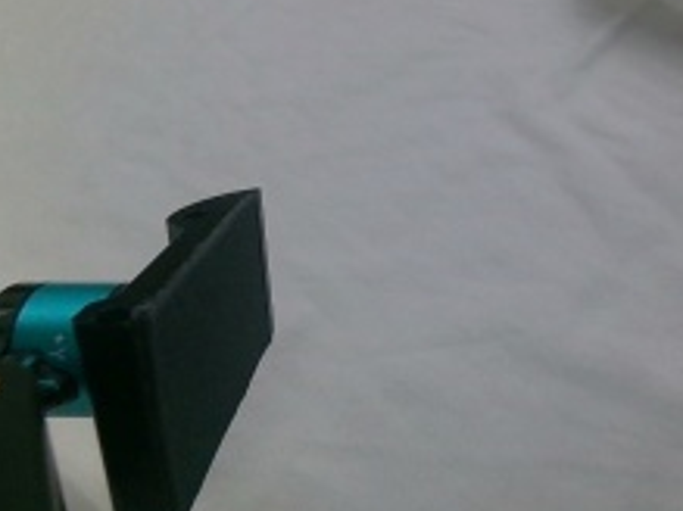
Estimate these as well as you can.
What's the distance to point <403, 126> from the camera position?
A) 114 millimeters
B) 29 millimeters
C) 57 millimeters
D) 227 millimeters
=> D) 227 millimeters
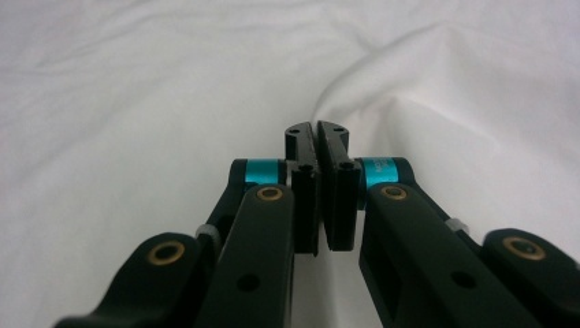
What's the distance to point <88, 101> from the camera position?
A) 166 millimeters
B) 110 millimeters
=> A) 166 millimeters
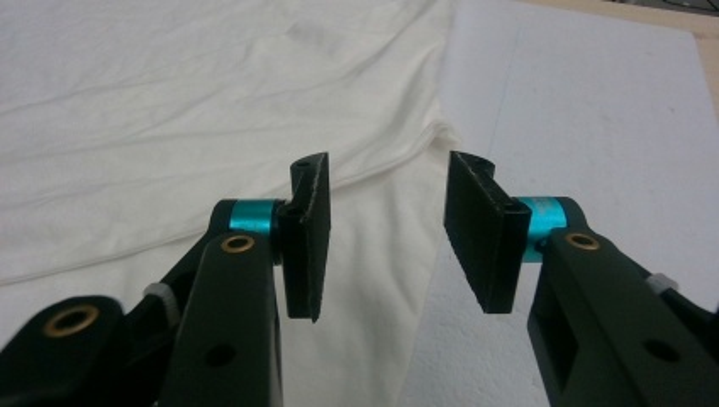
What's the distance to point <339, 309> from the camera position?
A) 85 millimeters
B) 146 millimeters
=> B) 146 millimeters
